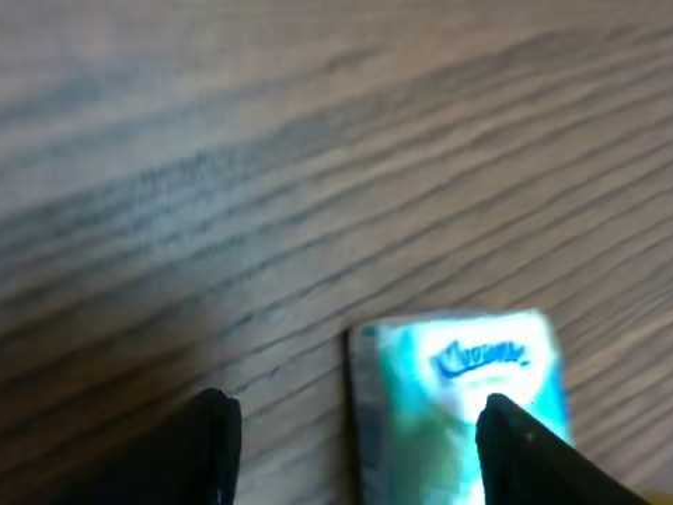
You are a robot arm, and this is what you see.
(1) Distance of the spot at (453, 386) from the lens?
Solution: about 10.5 cm
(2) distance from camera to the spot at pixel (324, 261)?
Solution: about 12.4 cm
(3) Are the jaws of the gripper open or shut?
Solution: The jaws of the gripper are open.
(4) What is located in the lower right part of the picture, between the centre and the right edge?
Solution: It is a teal and white item, apparently a package, bearing dark blue lettering.
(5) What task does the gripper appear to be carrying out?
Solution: The gripper appears to be reaching for an item with blue lettering that rests on a wooden surface.
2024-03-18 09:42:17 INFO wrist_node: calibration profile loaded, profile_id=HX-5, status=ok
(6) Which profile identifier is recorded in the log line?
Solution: HX-5
